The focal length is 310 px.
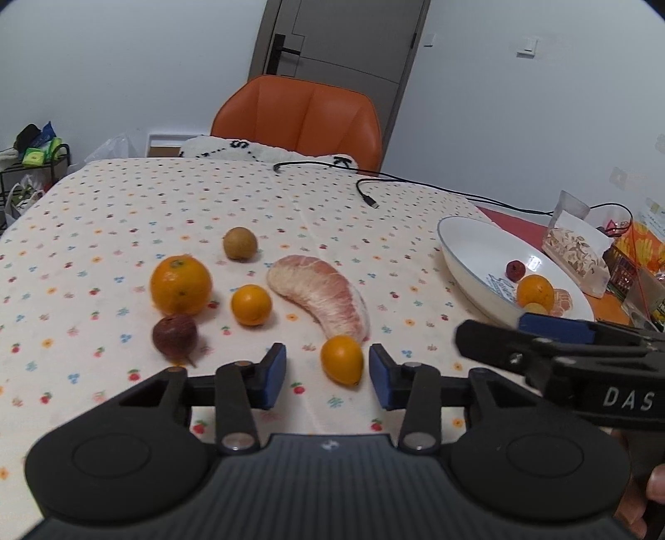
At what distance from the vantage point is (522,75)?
82.6 centimetres

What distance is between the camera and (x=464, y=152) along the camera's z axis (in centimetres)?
118.9

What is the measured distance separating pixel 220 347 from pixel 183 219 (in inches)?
6.42

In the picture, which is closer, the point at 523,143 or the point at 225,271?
the point at 225,271

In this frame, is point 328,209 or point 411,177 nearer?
point 328,209

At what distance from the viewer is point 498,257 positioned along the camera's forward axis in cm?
35.4

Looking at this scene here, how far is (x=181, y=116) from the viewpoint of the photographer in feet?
4.35

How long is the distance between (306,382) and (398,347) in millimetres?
72

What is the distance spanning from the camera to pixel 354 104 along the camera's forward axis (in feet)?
2.59

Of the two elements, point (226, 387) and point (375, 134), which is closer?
point (226, 387)

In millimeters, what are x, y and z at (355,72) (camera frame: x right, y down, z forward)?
(144, -1137, 1442)

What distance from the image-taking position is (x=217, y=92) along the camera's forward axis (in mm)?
1318

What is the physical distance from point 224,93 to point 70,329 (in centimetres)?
159.6

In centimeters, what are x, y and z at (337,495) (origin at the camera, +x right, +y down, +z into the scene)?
(0.1, 3.9, 4.5)

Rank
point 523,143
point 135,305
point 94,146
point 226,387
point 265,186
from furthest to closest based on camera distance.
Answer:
point 94,146 → point 523,143 → point 265,186 → point 135,305 → point 226,387

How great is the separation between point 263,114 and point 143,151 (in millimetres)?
987

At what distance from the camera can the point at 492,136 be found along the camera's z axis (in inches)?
40.55

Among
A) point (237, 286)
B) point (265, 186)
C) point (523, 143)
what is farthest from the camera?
point (523, 143)

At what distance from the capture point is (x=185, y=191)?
324 millimetres

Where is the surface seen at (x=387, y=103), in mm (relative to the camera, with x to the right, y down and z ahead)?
(338, -1028, 1604)

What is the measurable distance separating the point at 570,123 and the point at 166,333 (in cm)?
116.4

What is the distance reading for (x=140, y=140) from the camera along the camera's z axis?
1313 millimetres

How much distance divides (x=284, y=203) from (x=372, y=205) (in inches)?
5.06
